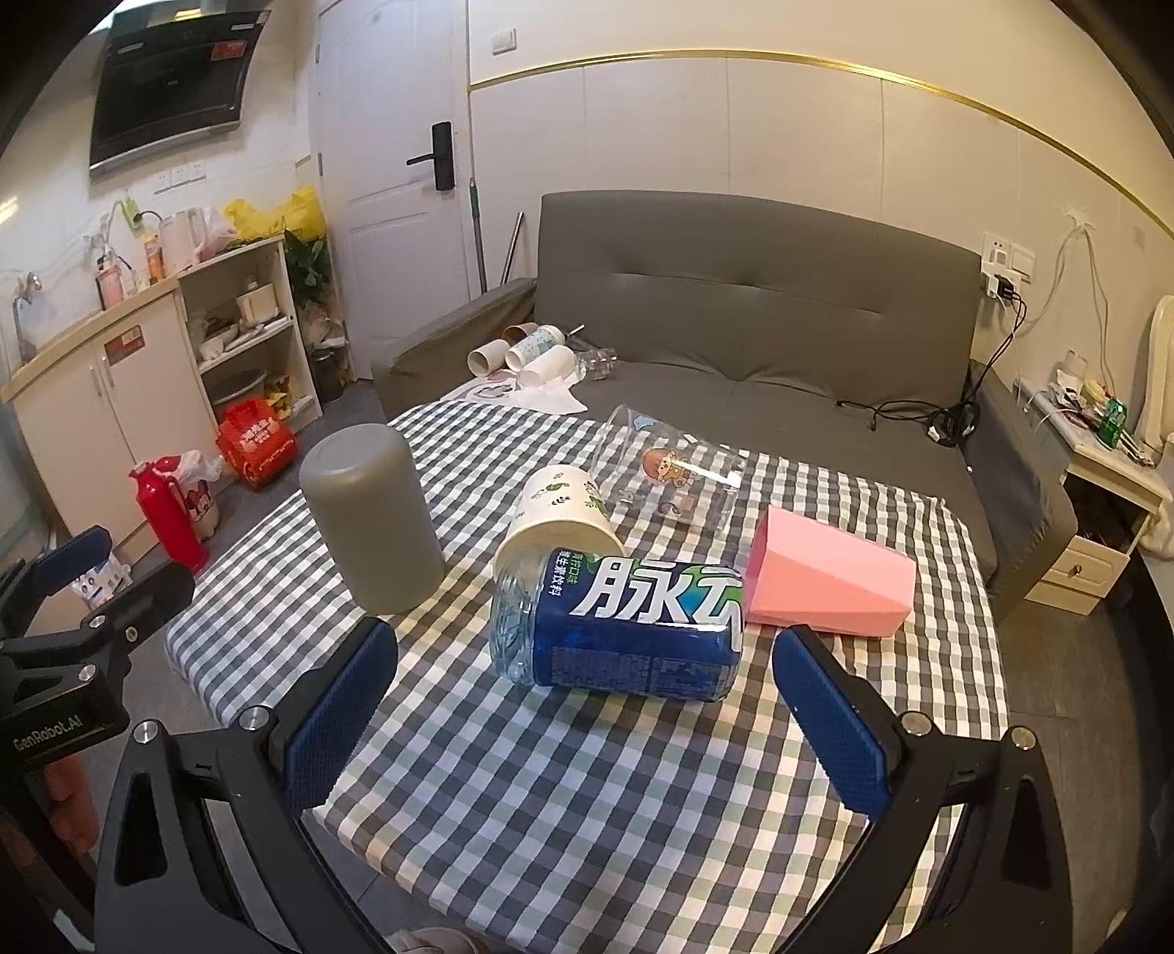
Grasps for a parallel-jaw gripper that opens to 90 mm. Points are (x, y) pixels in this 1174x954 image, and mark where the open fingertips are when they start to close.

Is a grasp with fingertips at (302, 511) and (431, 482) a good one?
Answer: Yes

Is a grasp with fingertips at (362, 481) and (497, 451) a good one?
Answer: No

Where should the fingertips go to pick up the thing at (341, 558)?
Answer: [[296, 523], [433, 467]]

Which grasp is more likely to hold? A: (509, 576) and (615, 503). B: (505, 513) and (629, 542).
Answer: B

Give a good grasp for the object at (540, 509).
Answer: [[500, 523], [638, 551]]

